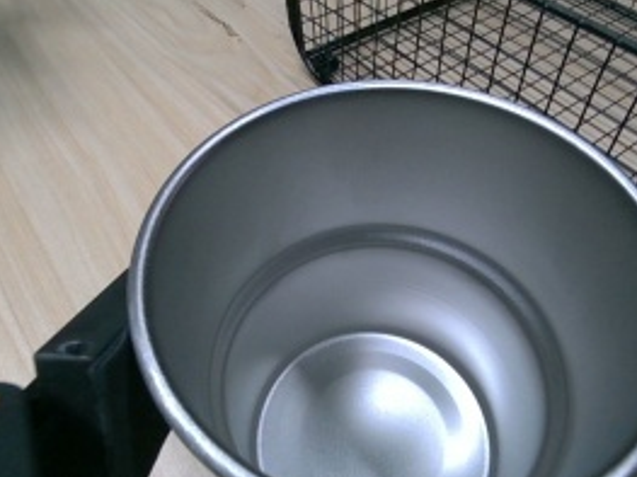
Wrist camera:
<question>the spot at pixel column 534, row 269 further than 5 centimetres from cam
Yes or no?</question>
<answer>yes</answer>
<question>Quick one: depth of the spot at pixel column 475, row 299? A rough figure will do. Don't use digits.</question>
<answer>eleven centimetres</answer>
<question>Estimate the real-world distance between the spot at pixel column 141, row 175 and the spot at pixel column 497, row 233. A rough figure will do. Don't use digits.</question>
<answer>twenty-one centimetres</answer>
<question>Which sits closer to the camera, the spot at pixel column 85, row 209 or the spot at pixel column 497, row 233, in this frame?</question>
<answer>the spot at pixel column 497, row 233</answer>
